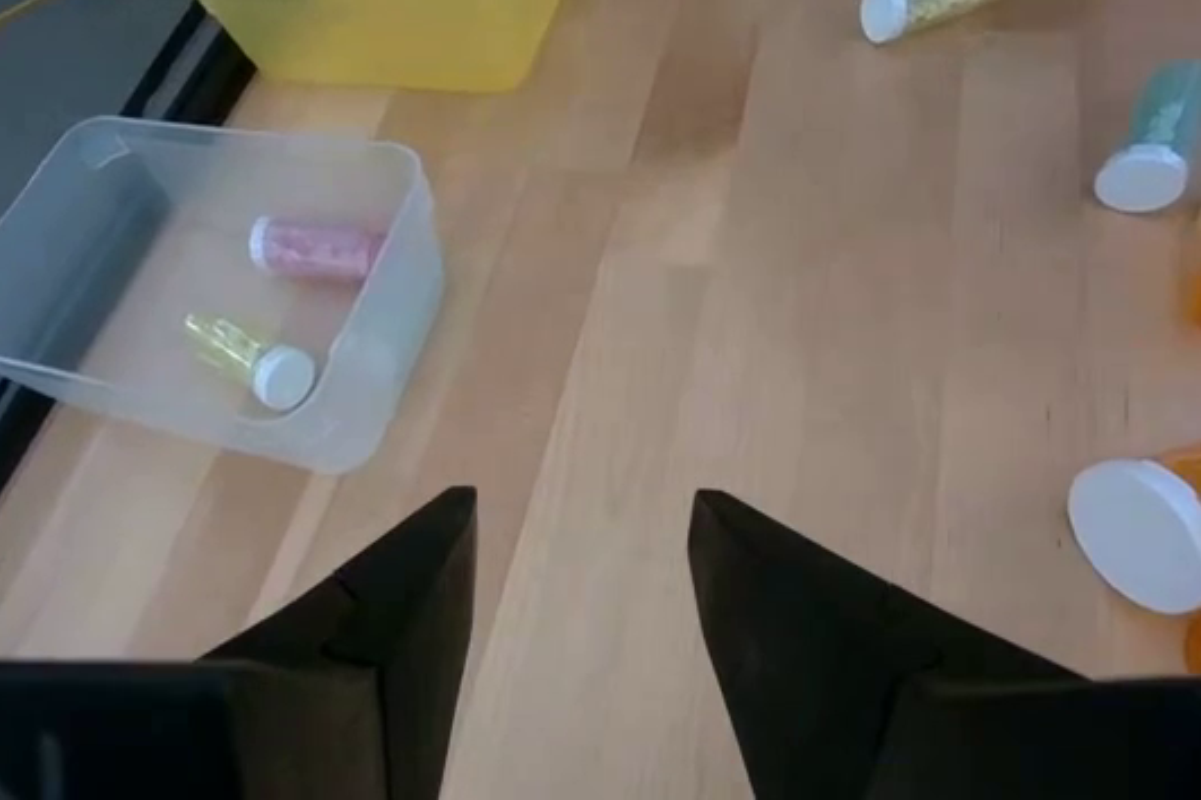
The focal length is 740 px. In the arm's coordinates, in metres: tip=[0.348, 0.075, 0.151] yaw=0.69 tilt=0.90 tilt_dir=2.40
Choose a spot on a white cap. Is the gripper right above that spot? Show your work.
White cap: at (1150, 536)
Going straight down, the gripper lands at: (635, 701)
Error right in the picture ≈ 0.153 m
Error up in the picture ≈ 0.035 m
Picture right, in the arm's axes = (cos(yaw), sin(yaw)) = (cos(0.69), sin(0.69)) = (0.771, 0.637)
Picture up, in the arm's axes = (-sin(yaw), cos(yaw)) = (-0.637, 0.771)
Move = error right × picture right + error up × picture up = 0.153 × (0.771, 0.637) + 0.035 × (-0.637, 0.771) = (0.096, 0.124) m
Target = tip + move = (0.348, 0.075) + (0.096, 0.124) = (0.444, 0.199) m
Length of the move = √(0.096² + 0.124²) = 0.157 m
Lined up (within 0.02 m)? 0.157 ≥ 0.02, so no
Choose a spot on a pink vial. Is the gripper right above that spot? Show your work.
Pink vial: at (329, 254)
Going straight down, the gripper lands at: (635, 701)
Error right in the picture ≈ -0.123 m
Error up in the picture ≈ 0.191 m
Picture right, in the arm's axes = (cos(yaw), sin(yaw)) = (cos(0.69), sin(0.69)) = (0.771, 0.637)
Picture up, in the arm's axes = (-sin(yaw), cos(yaw)) = (-0.637, 0.771)
Move = error right × picture right + error up × picture up = -0.123 × (0.771, 0.637) + 0.191 × (-0.637, 0.771) = (-0.216, 0.069) m
Target = tip + move = (0.348, 0.075) + (-0.216, 0.069) = (0.132, 0.144) m
Length of the move = √((-0.216)² + 0.069²) = 0.227 m
Lined up (within 0.02 m)? 0.227 ≥ 0.02, so no
